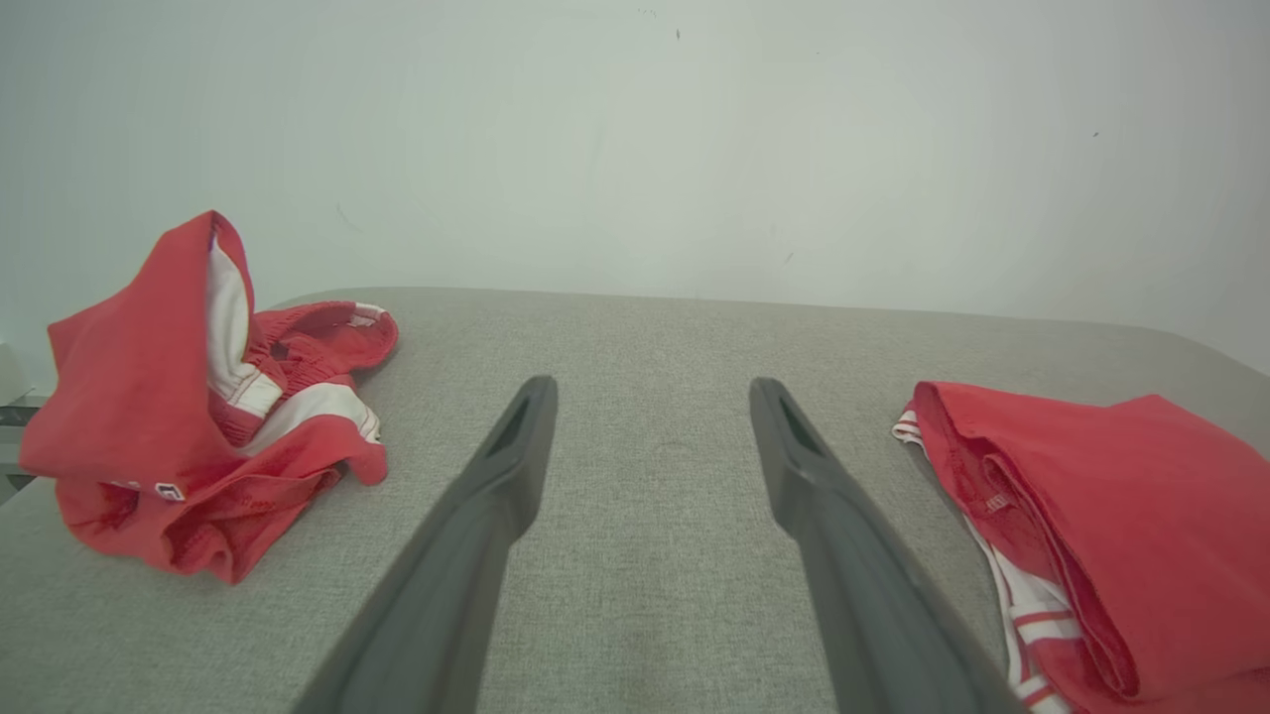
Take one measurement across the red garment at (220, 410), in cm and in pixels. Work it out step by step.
Physical span ≈ 12.0 cm
Endpoints: (122, 289), (301, 511)
Span in the image = sqrt((301 - 122)^2 + (511 - 289)^2) = 285 px
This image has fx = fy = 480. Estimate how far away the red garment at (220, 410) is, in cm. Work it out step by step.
Distance from the camera = focal length * physical span / span in the image = 480 * 12.0 / 285 = 20.2 cm
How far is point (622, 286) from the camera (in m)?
0.668
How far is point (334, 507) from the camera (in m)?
0.232
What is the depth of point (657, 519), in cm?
23.7
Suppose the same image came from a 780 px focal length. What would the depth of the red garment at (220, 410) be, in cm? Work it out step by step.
Distance from the camera = focal length * physical span / span in the image = 780 * 12.0 / 285 = 32.8 cm
